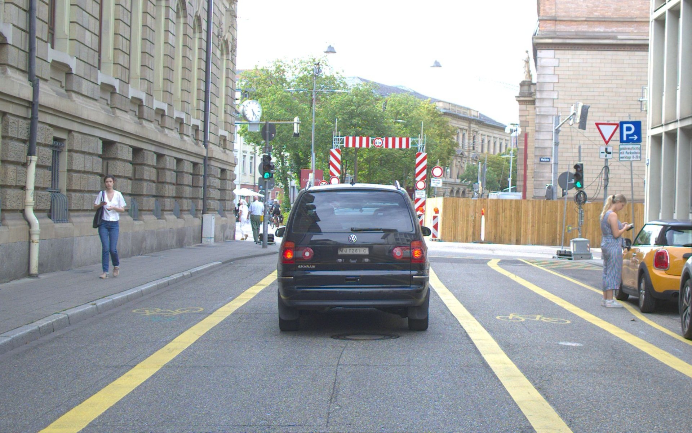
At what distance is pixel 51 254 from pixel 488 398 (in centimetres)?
1315

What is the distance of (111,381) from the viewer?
10.8 meters

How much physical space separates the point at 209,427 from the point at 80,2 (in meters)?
17.4

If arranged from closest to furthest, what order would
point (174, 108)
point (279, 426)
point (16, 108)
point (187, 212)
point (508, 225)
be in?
1. point (279, 426)
2. point (16, 108)
3. point (174, 108)
4. point (187, 212)
5. point (508, 225)

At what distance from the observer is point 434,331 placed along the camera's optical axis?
14172mm

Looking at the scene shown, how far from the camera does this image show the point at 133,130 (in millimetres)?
28322

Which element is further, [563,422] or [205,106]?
[205,106]

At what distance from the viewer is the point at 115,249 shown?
2201cm

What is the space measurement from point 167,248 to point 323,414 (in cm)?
2427

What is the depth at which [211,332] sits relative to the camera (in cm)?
1467

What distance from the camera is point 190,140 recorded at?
3625cm

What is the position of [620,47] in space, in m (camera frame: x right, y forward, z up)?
(13.17, 58.79, 7.78)

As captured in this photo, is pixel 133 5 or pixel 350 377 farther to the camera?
pixel 133 5

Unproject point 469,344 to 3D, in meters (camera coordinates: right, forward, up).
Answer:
(1.38, 13.57, -1.44)

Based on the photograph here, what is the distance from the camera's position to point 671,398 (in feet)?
34.0

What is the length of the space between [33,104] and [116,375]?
1034 cm

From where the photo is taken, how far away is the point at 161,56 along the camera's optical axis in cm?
3241

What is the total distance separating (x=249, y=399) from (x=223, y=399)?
0.21 meters

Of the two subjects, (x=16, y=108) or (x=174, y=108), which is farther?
(x=174, y=108)

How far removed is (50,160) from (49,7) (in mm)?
2679

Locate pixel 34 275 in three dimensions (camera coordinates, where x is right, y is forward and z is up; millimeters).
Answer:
(-5184, 20703, -1059)

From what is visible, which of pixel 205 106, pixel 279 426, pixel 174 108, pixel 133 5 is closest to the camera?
pixel 279 426

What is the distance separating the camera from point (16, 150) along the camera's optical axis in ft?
65.3
